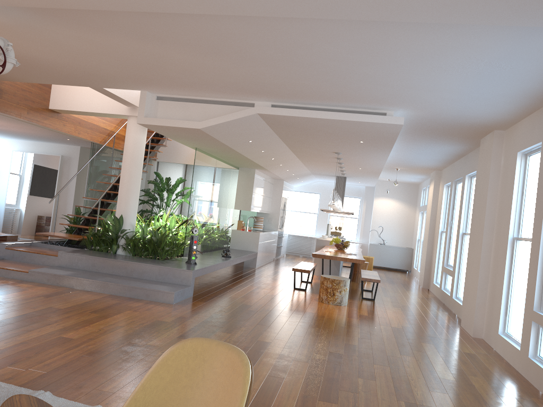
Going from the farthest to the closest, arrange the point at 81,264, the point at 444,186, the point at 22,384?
the point at 444,186, the point at 81,264, the point at 22,384

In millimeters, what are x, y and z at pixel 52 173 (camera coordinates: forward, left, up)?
(11168, 5208, 724)

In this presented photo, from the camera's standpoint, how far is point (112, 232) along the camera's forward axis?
23.7 feet

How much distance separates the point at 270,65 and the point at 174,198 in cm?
784

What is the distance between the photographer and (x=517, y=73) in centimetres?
399

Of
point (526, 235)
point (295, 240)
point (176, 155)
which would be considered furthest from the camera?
point (295, 240)

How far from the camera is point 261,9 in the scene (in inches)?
123

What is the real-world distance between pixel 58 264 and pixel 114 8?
15.3 ft

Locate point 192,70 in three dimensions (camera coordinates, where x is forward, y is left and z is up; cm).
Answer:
(503, 84, 142)

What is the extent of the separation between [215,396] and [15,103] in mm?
6710

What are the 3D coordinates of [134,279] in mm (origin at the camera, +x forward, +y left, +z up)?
(6550, 1902, -1060)

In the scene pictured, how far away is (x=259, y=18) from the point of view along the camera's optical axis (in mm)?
3468

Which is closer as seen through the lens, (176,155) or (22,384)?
(22,384)

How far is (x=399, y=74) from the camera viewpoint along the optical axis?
4.38 meters

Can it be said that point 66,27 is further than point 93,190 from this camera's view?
No

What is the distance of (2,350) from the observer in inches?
142

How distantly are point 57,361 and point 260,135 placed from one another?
4.51 meters

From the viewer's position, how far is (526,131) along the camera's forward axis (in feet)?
17.3

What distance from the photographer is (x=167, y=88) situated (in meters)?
5.97

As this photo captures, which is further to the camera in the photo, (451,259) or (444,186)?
(444,186)

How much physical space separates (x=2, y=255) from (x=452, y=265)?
7632 mm

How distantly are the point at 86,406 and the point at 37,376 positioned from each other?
1.98ft

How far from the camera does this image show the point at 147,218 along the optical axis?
37.2ft
